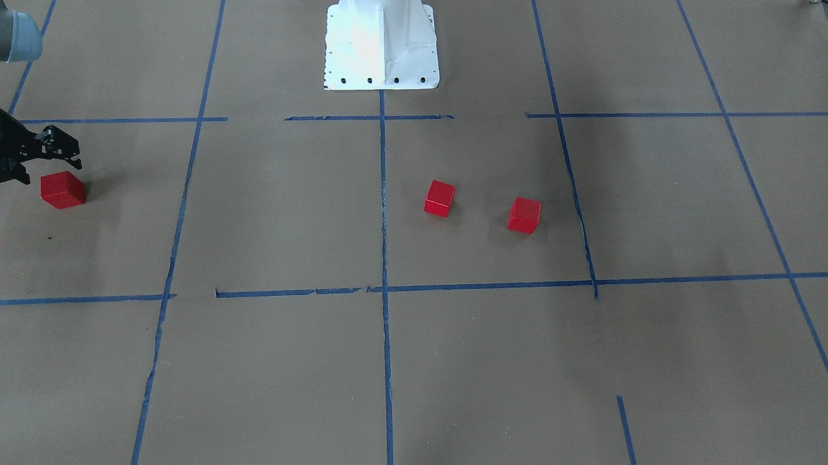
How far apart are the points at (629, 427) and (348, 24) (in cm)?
98.0
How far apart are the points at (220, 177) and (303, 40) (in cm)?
41.0
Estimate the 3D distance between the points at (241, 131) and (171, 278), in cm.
34.4
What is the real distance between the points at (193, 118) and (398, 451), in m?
0.797
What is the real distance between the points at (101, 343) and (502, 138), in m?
0.865
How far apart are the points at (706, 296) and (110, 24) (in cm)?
145.1
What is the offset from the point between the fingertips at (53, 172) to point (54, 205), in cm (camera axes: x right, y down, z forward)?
-2.9, 5.7, 3.7
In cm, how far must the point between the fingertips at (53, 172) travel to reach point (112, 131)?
17.6
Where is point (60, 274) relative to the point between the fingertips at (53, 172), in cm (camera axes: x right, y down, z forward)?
1.3, 18.7, 0.1
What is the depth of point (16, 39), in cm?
68.9
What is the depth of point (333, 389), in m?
0.760
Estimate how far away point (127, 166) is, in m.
0.921
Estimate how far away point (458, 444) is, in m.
0.729
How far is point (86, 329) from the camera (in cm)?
78.1
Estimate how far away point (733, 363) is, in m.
0.810
